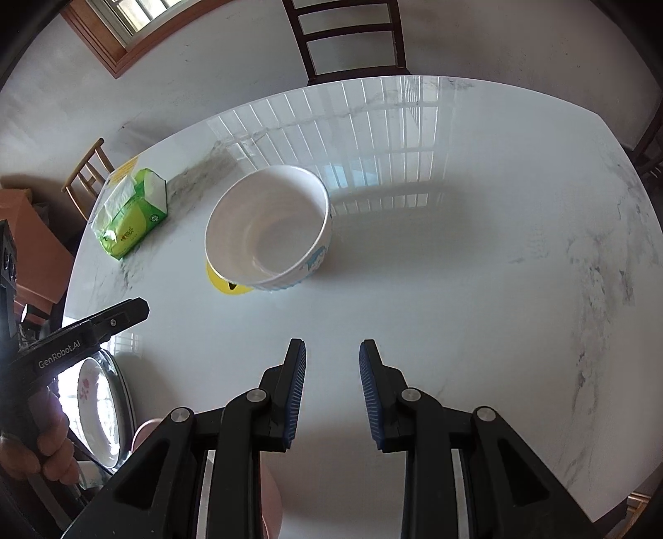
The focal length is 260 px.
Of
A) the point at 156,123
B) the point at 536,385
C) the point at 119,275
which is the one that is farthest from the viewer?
the point at 156,123

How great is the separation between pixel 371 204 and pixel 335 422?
8.24 inches

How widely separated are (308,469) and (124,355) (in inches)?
11.94

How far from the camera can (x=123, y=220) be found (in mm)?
281

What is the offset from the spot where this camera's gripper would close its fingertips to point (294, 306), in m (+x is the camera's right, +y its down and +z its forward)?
(-0.034, -0.014, 0.105)

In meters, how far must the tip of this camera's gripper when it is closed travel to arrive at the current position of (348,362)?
0.086

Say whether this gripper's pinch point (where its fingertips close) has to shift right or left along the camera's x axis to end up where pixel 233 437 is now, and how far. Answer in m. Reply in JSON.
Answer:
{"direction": "left", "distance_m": 0.028}

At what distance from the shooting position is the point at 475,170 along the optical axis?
0.234 metres

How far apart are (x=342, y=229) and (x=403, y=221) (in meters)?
0.060

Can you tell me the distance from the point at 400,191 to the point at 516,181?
14.5 cm

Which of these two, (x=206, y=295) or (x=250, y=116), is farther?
(x=250, y=116)

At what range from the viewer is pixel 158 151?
421 mm

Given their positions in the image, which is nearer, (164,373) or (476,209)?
(476,209)

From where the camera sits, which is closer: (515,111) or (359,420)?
(359,420)

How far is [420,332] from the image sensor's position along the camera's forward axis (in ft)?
0.659

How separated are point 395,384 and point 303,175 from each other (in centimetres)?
18.2

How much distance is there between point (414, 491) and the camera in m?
0.041

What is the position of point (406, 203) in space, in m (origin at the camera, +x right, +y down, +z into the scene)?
(0.077, -0.078, 0.240)

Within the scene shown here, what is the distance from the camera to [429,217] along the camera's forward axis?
230 mm

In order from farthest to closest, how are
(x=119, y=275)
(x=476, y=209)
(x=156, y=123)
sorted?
1. (x=156, y=123)
2. (x=119, y=275)
3. (x=476, y=209)

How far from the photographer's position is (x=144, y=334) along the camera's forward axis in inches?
10.69

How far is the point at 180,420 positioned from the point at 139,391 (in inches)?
11.81

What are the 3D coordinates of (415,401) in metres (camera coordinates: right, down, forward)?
(0.028, 0.039, 0.073)

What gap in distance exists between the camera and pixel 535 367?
0.163m

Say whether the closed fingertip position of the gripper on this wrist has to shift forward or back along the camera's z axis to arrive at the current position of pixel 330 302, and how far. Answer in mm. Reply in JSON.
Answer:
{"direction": "forward", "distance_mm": 98}

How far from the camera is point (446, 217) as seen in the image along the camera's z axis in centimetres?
22.6

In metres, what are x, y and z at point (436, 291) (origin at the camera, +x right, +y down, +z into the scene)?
(0.093, 0.008, 0.208)
